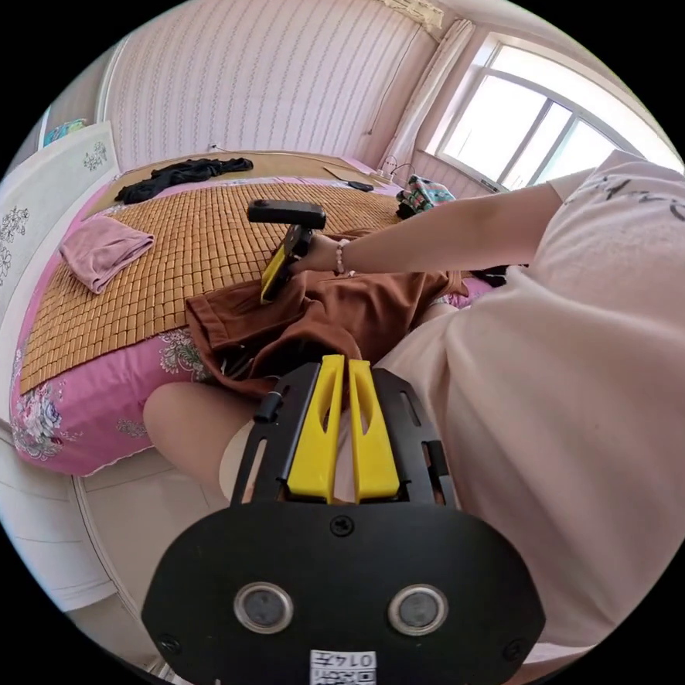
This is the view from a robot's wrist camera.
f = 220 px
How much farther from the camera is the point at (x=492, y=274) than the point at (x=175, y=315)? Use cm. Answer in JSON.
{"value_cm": 50.0}

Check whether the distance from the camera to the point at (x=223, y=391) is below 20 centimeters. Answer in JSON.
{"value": false}

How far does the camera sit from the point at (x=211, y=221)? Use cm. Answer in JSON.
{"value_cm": 57.6}

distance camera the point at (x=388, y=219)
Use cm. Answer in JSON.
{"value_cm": 94.0}

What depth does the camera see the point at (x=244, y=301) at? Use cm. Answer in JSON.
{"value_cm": 41.1}

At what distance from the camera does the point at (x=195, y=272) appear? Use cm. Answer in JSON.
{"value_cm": 43.9}

